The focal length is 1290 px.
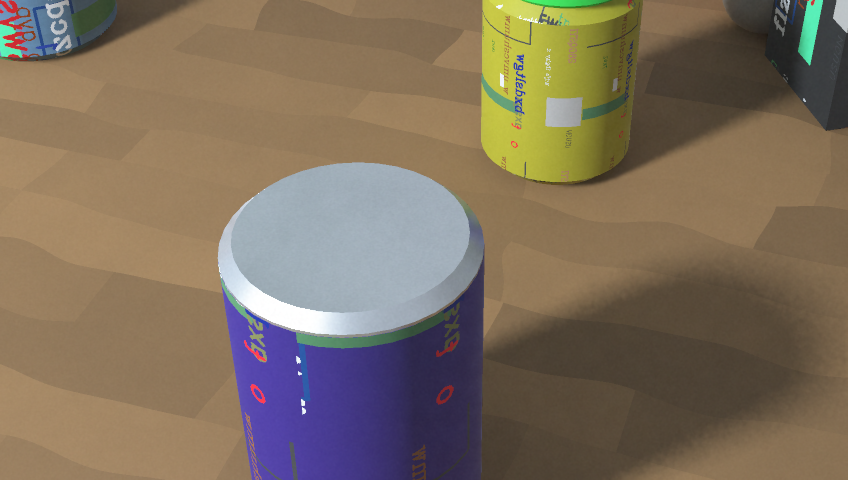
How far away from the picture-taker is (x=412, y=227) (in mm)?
356

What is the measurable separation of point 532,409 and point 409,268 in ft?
0.420

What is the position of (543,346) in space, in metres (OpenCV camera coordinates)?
(0.044, 0.039, 0.477)

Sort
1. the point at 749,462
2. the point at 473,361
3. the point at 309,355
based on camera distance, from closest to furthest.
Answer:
the point at 309,355, the point at 473,361, the point at 749,462

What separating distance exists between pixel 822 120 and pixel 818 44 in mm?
34

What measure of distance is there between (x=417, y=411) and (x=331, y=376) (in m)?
0.029

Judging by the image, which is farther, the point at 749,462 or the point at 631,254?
the point at 631,254

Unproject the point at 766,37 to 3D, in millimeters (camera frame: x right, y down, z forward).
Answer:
(172, -102, 646)

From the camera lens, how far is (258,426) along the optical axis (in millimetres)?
370

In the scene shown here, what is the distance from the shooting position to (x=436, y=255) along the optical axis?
34.7 centimetres

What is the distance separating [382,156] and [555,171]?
8.0 centimetres

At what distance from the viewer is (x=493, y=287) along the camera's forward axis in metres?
0.503

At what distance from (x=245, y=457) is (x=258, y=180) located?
159mm

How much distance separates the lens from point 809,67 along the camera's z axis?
1.925ft

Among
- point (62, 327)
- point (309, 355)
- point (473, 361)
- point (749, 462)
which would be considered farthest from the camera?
point (62, 327)

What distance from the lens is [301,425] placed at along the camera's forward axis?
1.163ft

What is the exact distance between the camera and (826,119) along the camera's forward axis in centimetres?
57.8

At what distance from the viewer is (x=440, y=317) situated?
13.30 inches

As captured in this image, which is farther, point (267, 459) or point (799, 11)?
point (799, 11)

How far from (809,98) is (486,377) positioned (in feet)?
0.756

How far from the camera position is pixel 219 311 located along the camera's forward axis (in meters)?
0.495

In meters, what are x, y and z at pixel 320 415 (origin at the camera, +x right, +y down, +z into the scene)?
(-0.028, 0.048, 0.349)
